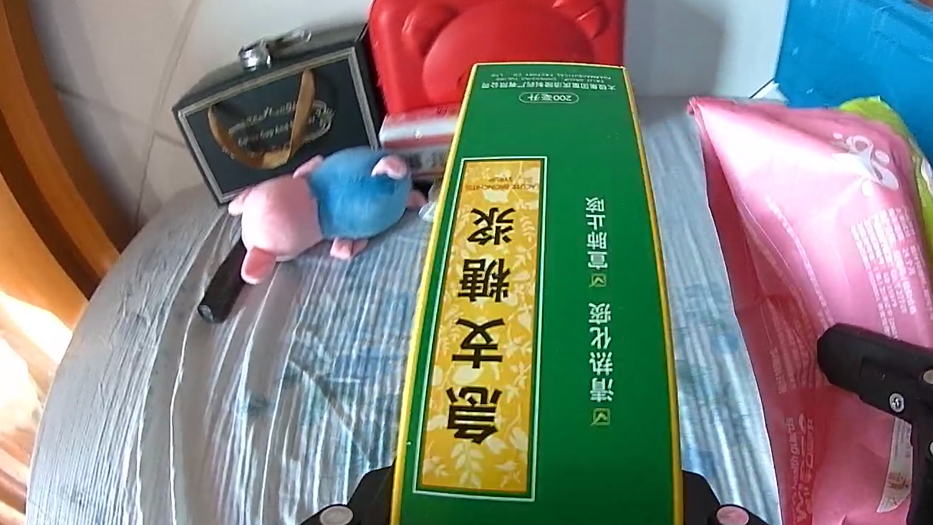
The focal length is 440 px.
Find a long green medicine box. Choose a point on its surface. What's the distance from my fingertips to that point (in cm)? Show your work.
Where the fingertips would meet: at (528, 432), depth ≈ 13.1 cm
Long green medicine box: at (539, 337), depth ≈ 9.4 cm
Ahead = object depth - fingertip depth = 9.4 - 13.1 = -3.7 cm
Right of the fingertips ≈ 0.2 cm
Down from the fingertips ≈ -3.0 cm
Distance = √(ahead² + right² + down²) = √((-3.7)² + 0.2² + (-3.0)²) = 4.8 cm
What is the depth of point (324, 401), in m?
0.347
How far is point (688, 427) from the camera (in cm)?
32.2
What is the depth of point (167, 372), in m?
0.363
